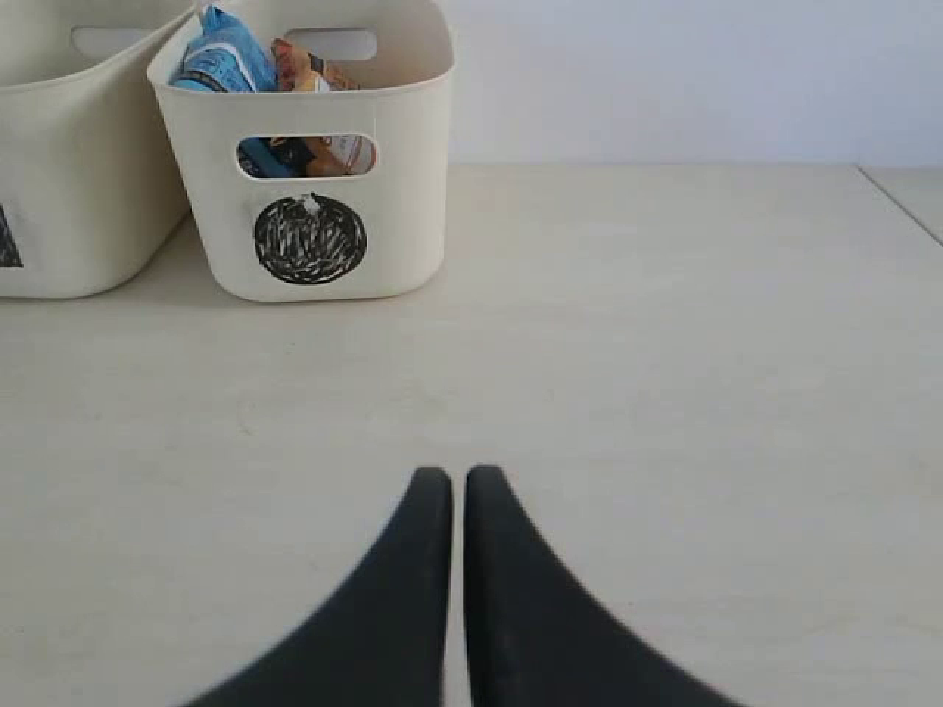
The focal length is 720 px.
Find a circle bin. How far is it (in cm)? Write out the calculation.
Pixel: (385, 212)
Edge pixels: (176, 150), (447, 150)
Apparent size = 447 - 176 = 271 px
True size ≈ 15.7 cm
Distance = focal length × true size / apparent size = 720 × 15.7 / 271 = 41.7 cm
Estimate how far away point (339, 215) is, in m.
0.438
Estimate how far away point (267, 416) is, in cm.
39.2
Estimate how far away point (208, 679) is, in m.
0.275
